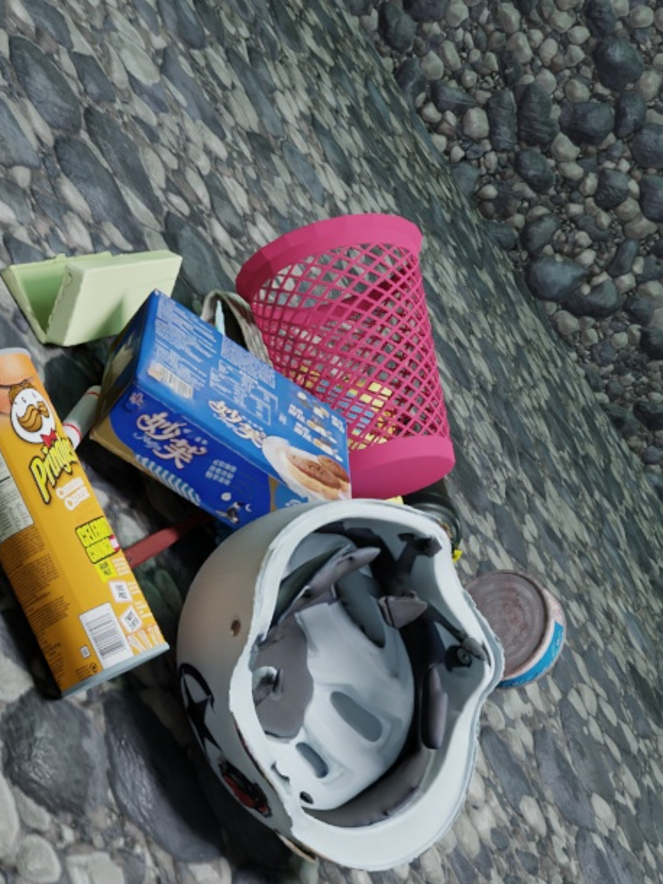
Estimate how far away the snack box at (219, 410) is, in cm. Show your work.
Opposite edges: (114, 342), (351, 496)
Real size across the view ≈ 22.6 cm
Apparent size = √((351 − 114)² + (496 − 342)²) = 283 px
Focal length ≈ 1330 px
Depth = focal length × real size ÷ apparent size = 1330 × 22.6 ÷ 283 = 106.2 cm
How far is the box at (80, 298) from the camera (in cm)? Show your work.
Opposite edges: (2, 277), (181, 258)
Real size across the view ≈ 15.1 cm
Apparent size = √((181 − 2)² + (277 − 258)²) = 180 px
Depth = focal length × real size ÷ apparent size = 1330 × 15.1 ÷ 180 = 111.6 cm
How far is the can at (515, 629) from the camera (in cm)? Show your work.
Opposite edges: (498, 570), (534, 681)
Real size across the view ≈ 13.3 cm
Apparent size = √((534 − 498)² + (681 − 570)²) = 117 px
Depth = focal length × real size ÷ apparent size = 1330 × 13.3 ÷ 117 = 151.2 cm
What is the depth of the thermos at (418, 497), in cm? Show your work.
Opposite edges: (445, 437), (457, 559)
Real size across the view ≈ 14.0 cm
Apparent size = √((457 − 445)² + (559 − 437)²) = 123 px
Depth = focal length × real size ÷ apparent size = 1330 × 14.0 ÷ 123 = 151.4 cm
